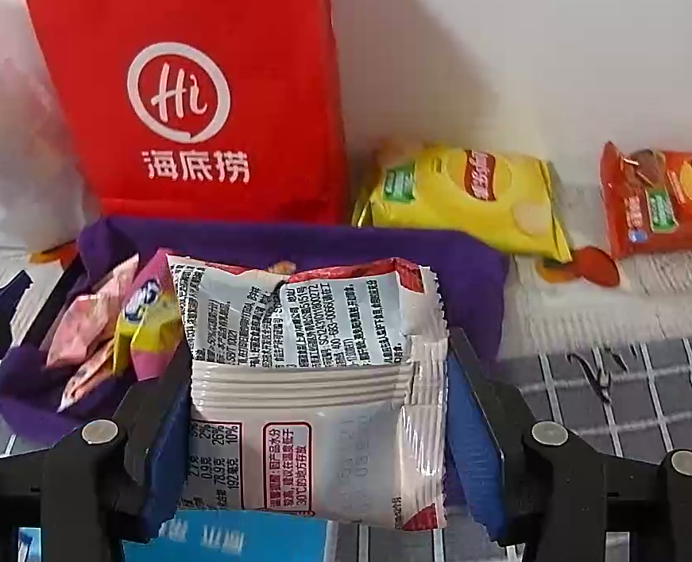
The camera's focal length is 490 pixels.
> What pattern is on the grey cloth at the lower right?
A grid of white lines
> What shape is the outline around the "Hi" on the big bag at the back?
It is a round, speech-bubble-like circle.
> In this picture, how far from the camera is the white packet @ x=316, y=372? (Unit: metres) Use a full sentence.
Seen from the camera, the white packet @ x=316, y=372 lies at a depth of 0.097 metres.
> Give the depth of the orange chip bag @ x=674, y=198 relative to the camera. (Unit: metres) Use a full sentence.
The estimated depth of the orange chip bag @ x=674, y=198 from the camera is 0.393 metres.
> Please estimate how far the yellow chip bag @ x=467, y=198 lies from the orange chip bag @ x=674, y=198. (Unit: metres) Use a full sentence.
Measured point to point, the yellow chip bag @ x=467, y=198 and the orange chip bag @ x=674, y=198 are 0.215 metres apart.
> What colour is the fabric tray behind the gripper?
Dark purple
